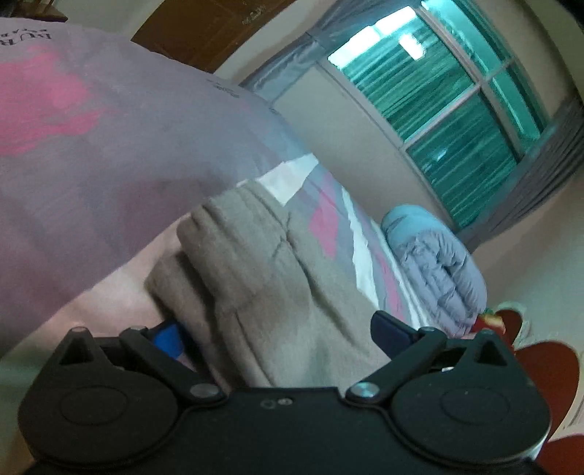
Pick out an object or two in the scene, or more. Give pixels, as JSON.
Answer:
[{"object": "beige pants", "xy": [263, 278]}]

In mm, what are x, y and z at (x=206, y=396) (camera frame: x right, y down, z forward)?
(-20, 36, 58)

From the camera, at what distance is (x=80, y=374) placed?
2.08 inches

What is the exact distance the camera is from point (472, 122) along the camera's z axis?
4.647 feet

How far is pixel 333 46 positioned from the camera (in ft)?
3.837

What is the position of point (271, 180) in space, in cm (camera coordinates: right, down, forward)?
(-2.0, -9.0, 34.9)

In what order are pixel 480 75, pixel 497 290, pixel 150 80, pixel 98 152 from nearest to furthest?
pixel 98 152 → pixel 150 80 → pixel 480 75 → pixel 497 290

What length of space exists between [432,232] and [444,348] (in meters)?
0.887

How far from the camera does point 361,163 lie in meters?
1.544

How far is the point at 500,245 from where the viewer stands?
5.403 feet

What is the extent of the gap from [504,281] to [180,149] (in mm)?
2183

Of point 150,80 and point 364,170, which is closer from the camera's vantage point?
point 150,80

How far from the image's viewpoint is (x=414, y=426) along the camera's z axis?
1.73 inches

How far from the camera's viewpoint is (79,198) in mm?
95

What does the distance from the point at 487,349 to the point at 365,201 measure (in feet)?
5.416

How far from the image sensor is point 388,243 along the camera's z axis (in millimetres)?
1013

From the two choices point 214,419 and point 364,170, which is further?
point 364,170

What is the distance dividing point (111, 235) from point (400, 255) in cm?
90.3
